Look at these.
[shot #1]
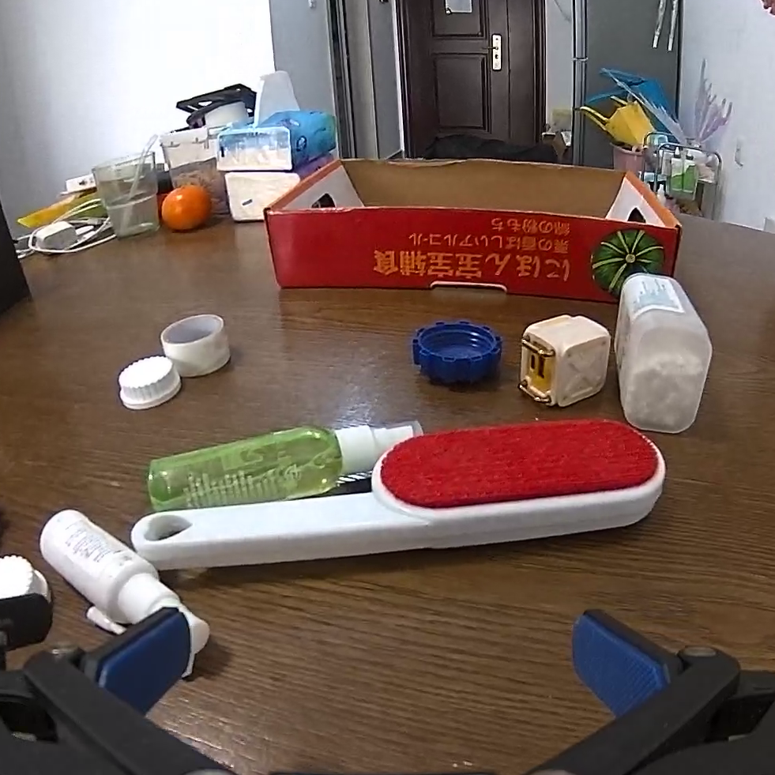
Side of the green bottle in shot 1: left.
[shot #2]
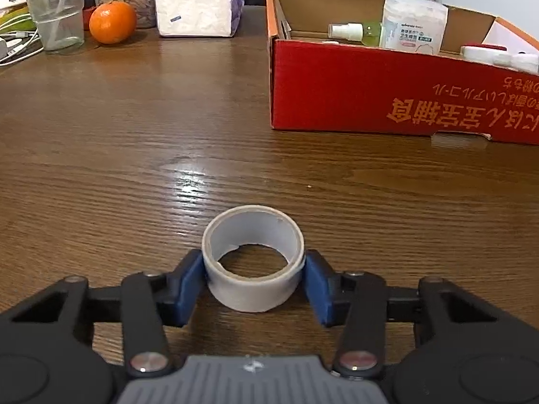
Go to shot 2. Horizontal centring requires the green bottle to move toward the left.
